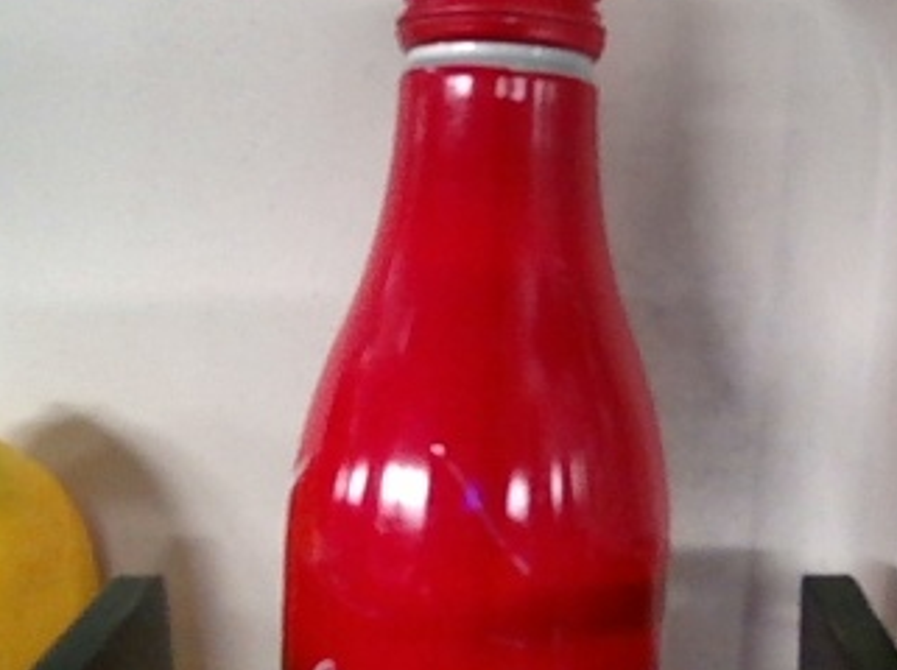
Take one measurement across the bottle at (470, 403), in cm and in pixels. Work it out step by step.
Actual size: about 4.4 cm
Edge pixels: (314, 403), (649, 403)
Apparent size = 649 - 314 = 335 px
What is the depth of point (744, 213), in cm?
17.1
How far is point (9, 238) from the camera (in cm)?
18.9
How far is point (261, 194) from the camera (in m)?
0.18
